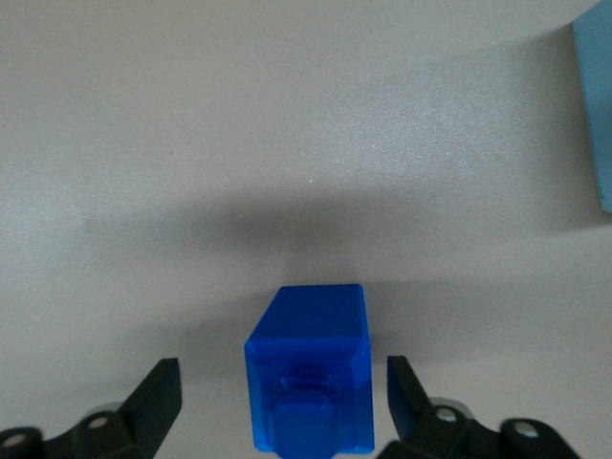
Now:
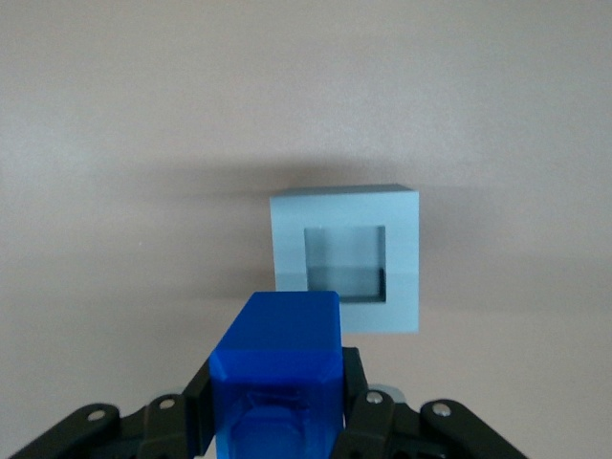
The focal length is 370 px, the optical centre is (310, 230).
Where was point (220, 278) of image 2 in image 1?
[457, 218]
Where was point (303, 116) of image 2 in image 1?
out of view
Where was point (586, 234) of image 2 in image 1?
out of view
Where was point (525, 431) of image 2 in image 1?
out of view
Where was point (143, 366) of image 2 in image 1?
hidden
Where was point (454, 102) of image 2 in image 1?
out of view
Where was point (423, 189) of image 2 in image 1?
out of view
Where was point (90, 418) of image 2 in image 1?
on the gripper
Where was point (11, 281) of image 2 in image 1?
[108, 292]
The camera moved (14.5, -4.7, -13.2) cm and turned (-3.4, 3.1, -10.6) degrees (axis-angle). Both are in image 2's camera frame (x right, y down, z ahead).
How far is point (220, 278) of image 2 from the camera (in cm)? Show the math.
Match in image 1: (457, 218)
Lens distortion: small
Without the rotation = (457, 218) rotated by (3.4, -3.1, 10.6) degrees = (436, 222)
Shift in x = 436 − 220 = 216 px
Pixels from centre = 436 − 310 = 126 px
Depth = (focal length × move right − pixels from centre × move ahead) ÷ shift = (370 × 14.5 − 126 × (-13.2)) ÷ 216 = (5365 − (-1663.2)) ÷ 216 = 7028.2 ÷ 216 = 32.5 cm
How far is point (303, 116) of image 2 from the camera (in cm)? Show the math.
Match in image 1: out of view, so can't triangulate
Estimated depth ≈ 29.6 cm
